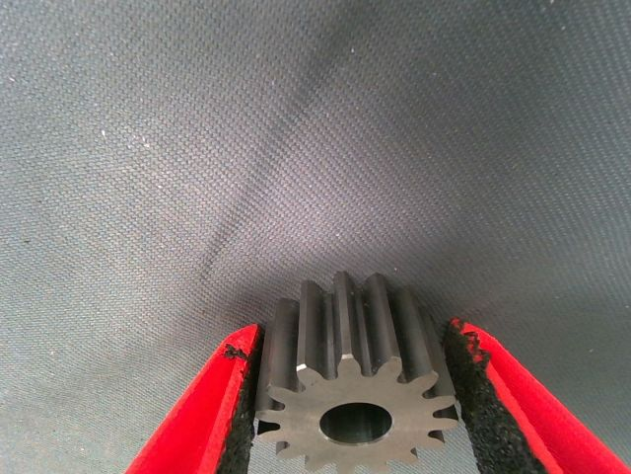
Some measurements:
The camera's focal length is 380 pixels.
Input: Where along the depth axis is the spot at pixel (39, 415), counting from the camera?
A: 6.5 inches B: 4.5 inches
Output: B
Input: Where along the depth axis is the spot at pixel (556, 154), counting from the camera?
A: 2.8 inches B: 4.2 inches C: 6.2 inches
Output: A
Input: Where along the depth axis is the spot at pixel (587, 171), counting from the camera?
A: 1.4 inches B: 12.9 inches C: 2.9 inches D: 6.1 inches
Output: C
